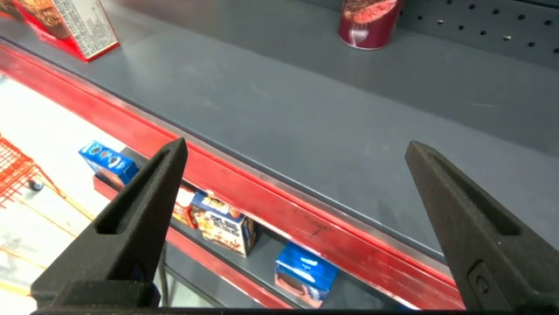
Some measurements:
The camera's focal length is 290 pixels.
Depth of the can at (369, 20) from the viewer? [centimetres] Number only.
34.7
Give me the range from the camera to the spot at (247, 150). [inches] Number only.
10.7
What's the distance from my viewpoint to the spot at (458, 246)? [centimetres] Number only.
8.7
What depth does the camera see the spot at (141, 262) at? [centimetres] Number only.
7.9
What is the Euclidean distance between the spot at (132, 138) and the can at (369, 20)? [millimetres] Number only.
319
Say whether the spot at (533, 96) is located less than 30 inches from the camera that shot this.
yep
